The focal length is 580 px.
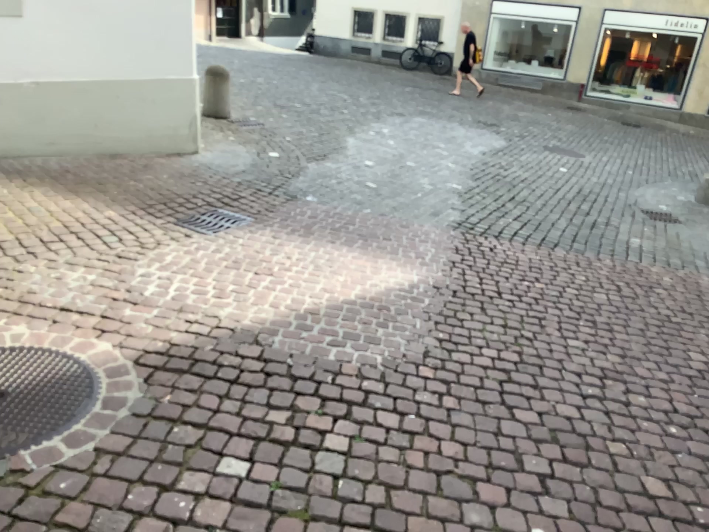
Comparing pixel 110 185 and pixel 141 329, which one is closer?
pixel 141 329

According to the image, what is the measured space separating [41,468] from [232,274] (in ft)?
5.81

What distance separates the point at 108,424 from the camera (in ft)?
6.82

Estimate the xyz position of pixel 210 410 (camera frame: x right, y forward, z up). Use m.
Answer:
(-0.53, 2.23, -0.55)

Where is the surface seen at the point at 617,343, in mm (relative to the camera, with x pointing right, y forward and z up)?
(1542, 3322, -443)

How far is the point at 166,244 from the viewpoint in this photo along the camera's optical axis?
12.5ft

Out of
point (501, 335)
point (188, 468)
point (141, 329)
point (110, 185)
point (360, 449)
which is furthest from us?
point (110, 185)

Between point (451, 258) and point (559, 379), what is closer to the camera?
point (559, 379)

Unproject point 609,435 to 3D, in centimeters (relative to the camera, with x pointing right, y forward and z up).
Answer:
(110, 244, -71)

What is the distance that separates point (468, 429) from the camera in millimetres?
2348

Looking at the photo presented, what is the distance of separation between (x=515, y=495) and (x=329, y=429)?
27.8 inches

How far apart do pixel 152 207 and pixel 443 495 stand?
331 cm

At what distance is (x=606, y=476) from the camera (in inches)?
85.7

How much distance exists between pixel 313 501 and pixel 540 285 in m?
2.71

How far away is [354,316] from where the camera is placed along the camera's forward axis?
10.5 ft

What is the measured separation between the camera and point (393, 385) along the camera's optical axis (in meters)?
2.59

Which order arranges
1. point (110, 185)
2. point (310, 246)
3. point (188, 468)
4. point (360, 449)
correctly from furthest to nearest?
point (110, 185)
point (310, 246)
point (360, 449)
point (188, 468)

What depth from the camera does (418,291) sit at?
3.68 m

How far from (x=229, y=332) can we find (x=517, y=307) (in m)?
1.83

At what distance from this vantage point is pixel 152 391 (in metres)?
2.30

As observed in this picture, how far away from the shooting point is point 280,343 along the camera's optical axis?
279 cm

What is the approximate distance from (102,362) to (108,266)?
107 cm
